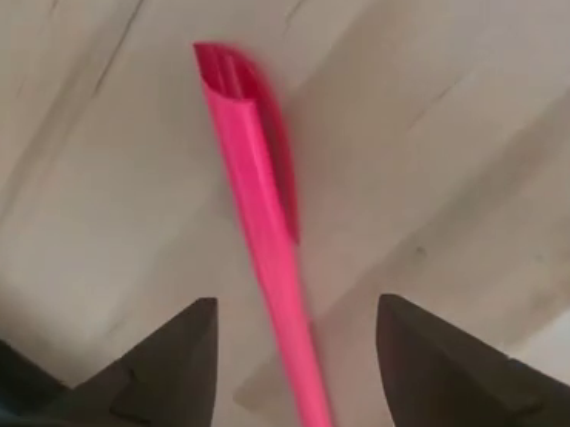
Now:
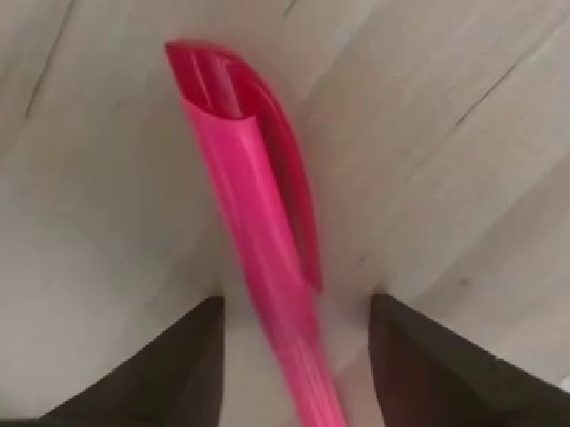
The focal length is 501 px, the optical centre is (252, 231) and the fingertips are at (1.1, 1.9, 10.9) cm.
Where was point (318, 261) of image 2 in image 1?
[299, 219]
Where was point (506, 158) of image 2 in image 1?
[456, 149]
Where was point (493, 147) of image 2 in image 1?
[446, 139]
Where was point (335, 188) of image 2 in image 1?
[318, 160]
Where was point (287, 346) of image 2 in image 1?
[273, 294]
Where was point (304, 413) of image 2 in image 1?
[285, 356]
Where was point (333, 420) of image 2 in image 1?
[310, 364]
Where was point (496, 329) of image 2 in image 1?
[448, 295]
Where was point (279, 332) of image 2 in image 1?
[267, 281]
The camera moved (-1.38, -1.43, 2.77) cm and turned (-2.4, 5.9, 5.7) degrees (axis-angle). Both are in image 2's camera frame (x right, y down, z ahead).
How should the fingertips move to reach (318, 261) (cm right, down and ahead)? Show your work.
In image 1: (299, 219)
Lens distortion: small
Corrected for the turn = (299, 219) rotated by (2.4, -5.9, -5.7) degrees = (245, 196)
Disparity in x = 245 − 318 = -73 px
Pixels from centre = 245 − 252 = -7 px
Depth = (focal length × move right − pixels from centre × move ahead) ÷ disparity = (501 × (-1.38) − (-7) × 2.77) ÷ (-73) = (-691.38 − (-19.39)) ÷ (-73) = -671.99 ÷ (-73) = 9.2 cm
Right of the camera = (x − centre x) × depth ÷ focal length = (318 − 252) × 9.2 ÷ 501 = 1.2 cm
Down from the camera = (y − centre y) × depth ÷ focal length = (261 − 231) × 9.2 ÷ 501 = 0.6 cm
From the fingertips = (right, down, depth) − fingertips = (1.2, 0.6, 9.2) − (1.1, 1.9, 10.9) = (0.1, -1.3, -1.7) cm
Between the fingers? no
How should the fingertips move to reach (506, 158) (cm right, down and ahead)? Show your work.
In image 1: (456, 149)
Lens distortion: small
Corrected for the turn = (456, 149) rotated by (2.4, -5.9, -5.7) degrees = (390, 114)
Disparity in x = 390 − 506 = -116 px
Pixels from centre = 390 − 252 = 138 px
Depth = (focal length × move right − pixels from centre × move ahead) ÷ disparity = (501 × (-1.38) − 138 × 2.77) ÷ (-116) = (-691.38 − 382.26) ÷ (-116) = -1073.64 ÷ (-116) = 9.3 cm
Right of the camera = (x − centre x) × depth ÷ focal length = (506 − 252) × 9.3 ÷ 501 = 4.7 cm
Down from the camera = (y − centre y) × depth ÷ focal length = (158 − 231) × 9.3 ÷ 501 = -1.4 cm
From the fingertips = (right, down, depth) − fingertips = (4.7, -1.4, 9.3) − (1.1, 1.9, 10.9) = (3.6, -3.3, -1.6) cm
Between the fingers? no
